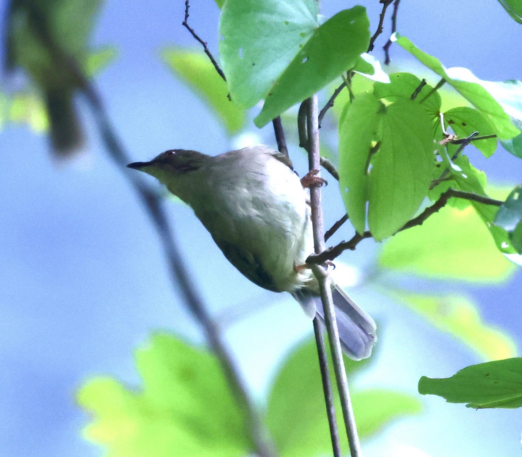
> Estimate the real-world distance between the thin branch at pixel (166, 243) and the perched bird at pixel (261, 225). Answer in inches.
3
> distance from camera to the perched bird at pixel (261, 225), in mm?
356
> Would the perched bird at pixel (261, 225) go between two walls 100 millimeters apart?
Yes
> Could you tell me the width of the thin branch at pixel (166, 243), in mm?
5
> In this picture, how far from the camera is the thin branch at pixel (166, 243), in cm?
41
